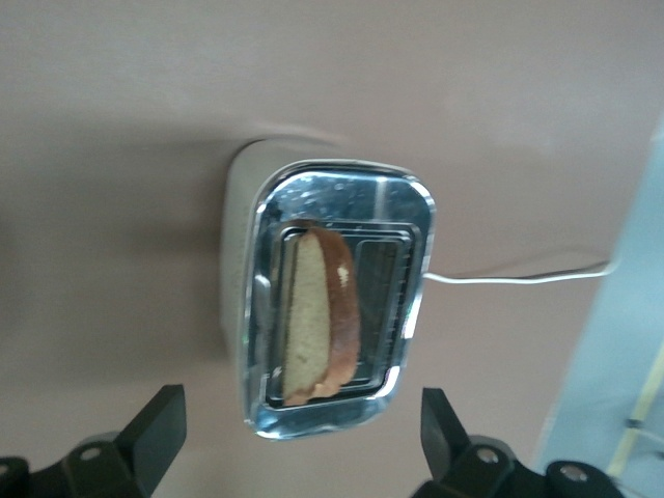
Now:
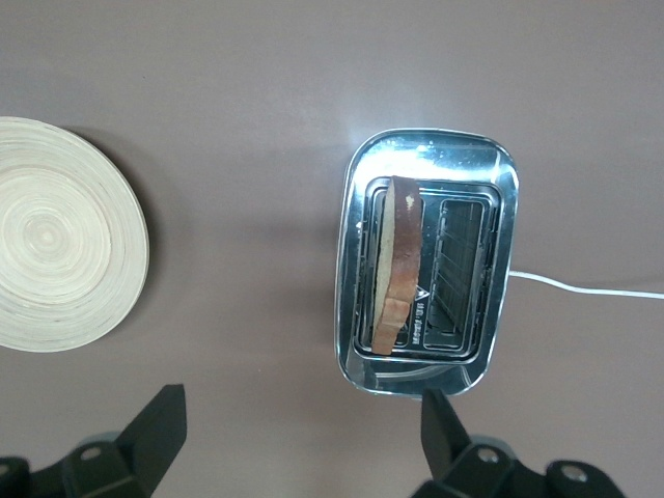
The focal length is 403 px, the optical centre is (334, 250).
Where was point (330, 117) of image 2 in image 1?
[205, 106]
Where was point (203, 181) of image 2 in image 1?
[27, 184]
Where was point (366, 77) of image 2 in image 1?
[249, 58]
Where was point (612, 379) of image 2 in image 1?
[471, 350]
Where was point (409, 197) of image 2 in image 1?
[341, 268]
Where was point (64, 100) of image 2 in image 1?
out of view
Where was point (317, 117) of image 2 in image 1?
[189, 105]
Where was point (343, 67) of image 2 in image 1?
[220, 43]
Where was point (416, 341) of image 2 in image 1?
hidden
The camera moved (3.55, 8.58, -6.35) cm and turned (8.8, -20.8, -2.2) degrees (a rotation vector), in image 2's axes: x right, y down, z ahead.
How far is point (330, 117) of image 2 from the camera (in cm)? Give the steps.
Match in image 1: (205, 106)
Lens distortion: small
With the camera's turn undone = (205, 106) rotated by (-8.8, 20.8, 2.2) degrees = (362, 176)
Shift in y = 176 - 117 = 59 px
Pixels from centre = 176 - 250 = -74 px
Depth = (focal length * move down - pixels from centre * move ahead) / shift = (403 * 8.58 - (-74) * (-6.35)) / 59 = (3457.74 - 469.9) / 59 = 2987.84 / 59 = 50.6 cm
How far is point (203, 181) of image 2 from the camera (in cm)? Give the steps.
Match in image 1: (27, 184)
Lens distortion: small
With the camera's turn undone = (27, 184) rotated by (-8.8, 20.8, 2.2) degrees = (218, 246)
Shift in y = 246 - 181 = 65 px
Pixels from centre = 246 - 250 = -4 px
Depth = (focal length * move down - pixels from centre * move ahead) / shift = (403 * 8.58 - (-4) * (-6.35)) / 65 = (3457.74 - 25.4) / 65 = 3432.34 / 65 = 52.8 cm
